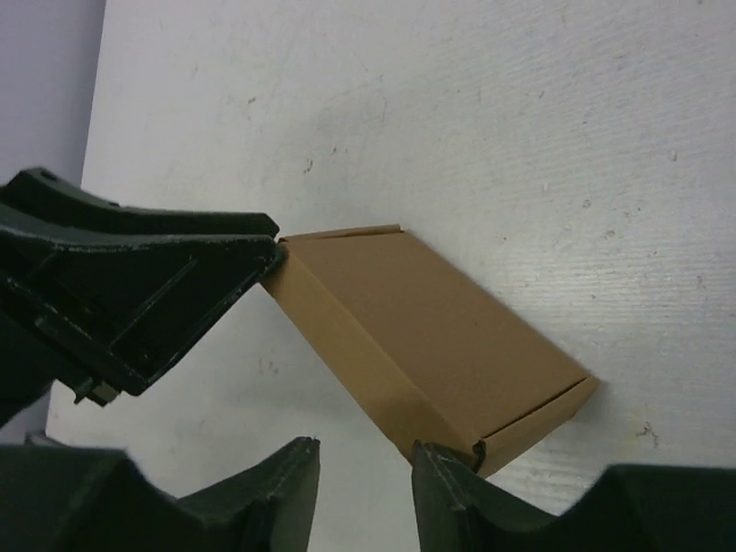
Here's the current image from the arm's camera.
Operator: I'm curious how wide the paper box at pixel (431, 334) is.
Robot: 5.0 inches
Operator: Quick one: depth of the paper box at pixel (431, 334)?
Robot: 7.0 inches
